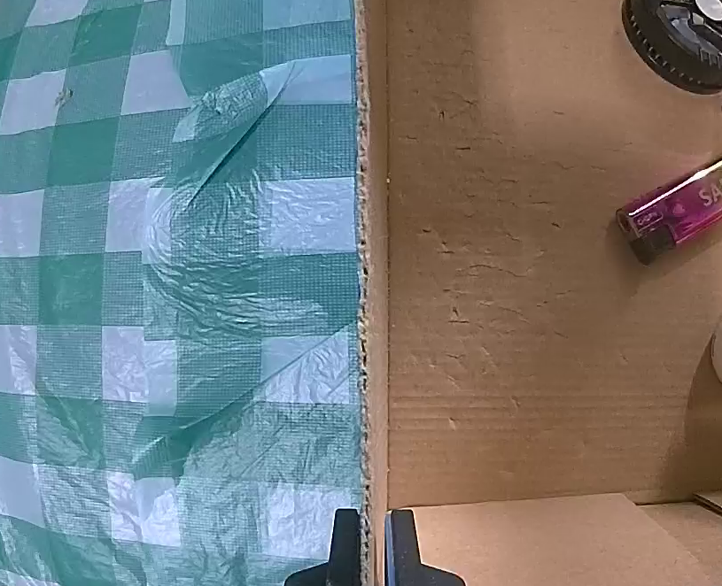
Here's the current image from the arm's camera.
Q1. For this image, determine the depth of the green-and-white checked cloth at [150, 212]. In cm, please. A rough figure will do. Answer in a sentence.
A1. In this image, the depth of the green-and-white checked cloth at [150, 212] is roughly 20 cm.

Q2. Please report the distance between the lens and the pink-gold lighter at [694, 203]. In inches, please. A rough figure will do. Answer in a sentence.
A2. The distance between the lens and the pink-gold lighter at [694, 203] is 7 in.

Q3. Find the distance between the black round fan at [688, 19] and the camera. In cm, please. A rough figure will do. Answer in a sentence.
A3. The camera is separated from the black round fan at [688, 19] by 17 cm.

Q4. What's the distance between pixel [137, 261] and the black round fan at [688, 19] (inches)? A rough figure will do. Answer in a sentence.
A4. From pixel [137, 261] to the black round fan at [688, 19] it is 9 in.

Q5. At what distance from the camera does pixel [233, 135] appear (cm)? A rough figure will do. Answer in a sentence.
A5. From where the picture was taken, pixel [233, 135] is about 20 cm away.

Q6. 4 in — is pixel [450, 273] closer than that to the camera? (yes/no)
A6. no

